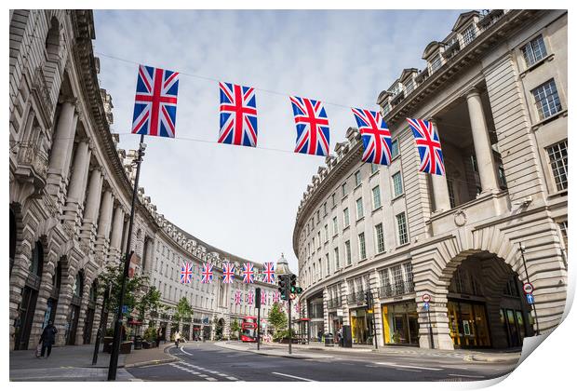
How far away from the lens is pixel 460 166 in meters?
30.4

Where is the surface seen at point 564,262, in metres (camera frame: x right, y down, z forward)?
(11.65, 2.85, 16.67)

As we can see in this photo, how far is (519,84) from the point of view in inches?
781

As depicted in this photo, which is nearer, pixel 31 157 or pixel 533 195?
pixel 31 157

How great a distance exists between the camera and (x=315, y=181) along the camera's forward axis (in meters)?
52.4

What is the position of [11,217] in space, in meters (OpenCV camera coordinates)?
(-10.06, 0.79, 14.35)

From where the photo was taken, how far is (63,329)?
90.9ft

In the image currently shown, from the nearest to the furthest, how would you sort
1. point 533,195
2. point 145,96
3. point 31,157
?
point 145,96 < point 31,157 < point 533,195

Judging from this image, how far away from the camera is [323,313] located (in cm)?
4347

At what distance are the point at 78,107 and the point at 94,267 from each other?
15328 millimetres

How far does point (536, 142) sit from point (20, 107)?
20991 mm

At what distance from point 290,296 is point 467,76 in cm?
1678

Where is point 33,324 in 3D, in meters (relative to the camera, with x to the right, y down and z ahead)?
(-13.72, 6.92, 21.20)

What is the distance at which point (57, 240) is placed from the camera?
939 inches

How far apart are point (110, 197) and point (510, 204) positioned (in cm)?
3562

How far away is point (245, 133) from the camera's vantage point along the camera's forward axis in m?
12.4

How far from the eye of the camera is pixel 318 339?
45.1 meters

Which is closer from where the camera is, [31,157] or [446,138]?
[31,157]

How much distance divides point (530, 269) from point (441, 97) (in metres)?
12.5

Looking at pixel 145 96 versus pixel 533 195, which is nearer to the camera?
pixel 145 96

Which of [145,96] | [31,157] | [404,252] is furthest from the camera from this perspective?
[404,252]

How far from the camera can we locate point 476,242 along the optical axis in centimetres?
2148

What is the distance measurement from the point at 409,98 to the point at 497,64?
671 cm
